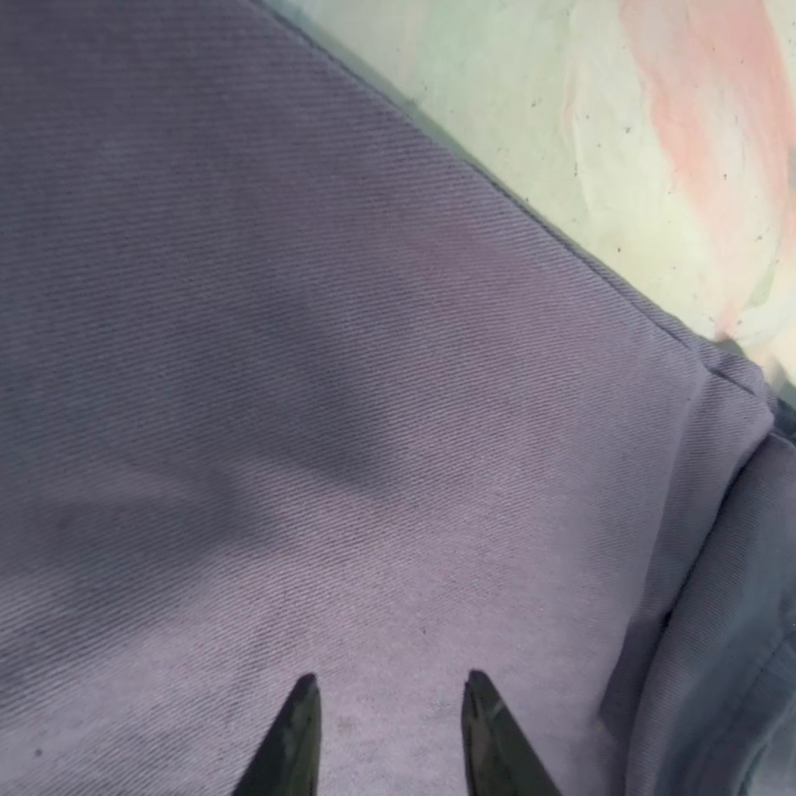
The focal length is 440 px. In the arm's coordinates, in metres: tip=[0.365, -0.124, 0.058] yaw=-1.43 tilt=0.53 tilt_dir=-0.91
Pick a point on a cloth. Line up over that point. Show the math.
Cloth: at (241, 416)
Spot straight below the gripper: (317, 582)
Offset right in the image ≈ -0.019 m
Offset up in the image ≈ 0.048 m
Image right, in the arm's axes = (cos(yaw), sin(yaw)) = (cos(-1.43), sin(-1.43)) = (0.140, -0.990)
Image up, in the arm's axes = (-sin(yaw), cos(yaw)) = (0.990, 0.140)
Move = offset right · image right + offset up · image up = -0.019 · (0.140, -0.990) + 0.048 · (0.990, 0.140) = (0.045, 0.026) m
New position = tip + move = (0.365, -0.124) + (0.045, 0.026) = (0.410, -0.098) m
Distance to move = √(0.045² + 0.026²) = 0.052 m
Lined up already (within 0.02 m)? 0.052 ≥ 0.02, so no
